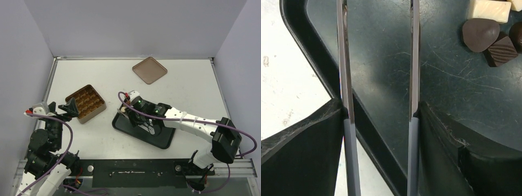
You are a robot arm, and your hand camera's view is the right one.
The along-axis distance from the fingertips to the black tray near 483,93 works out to 6.3 centimetres.
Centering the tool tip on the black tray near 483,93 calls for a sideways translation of 10.6 centimetres to the right.
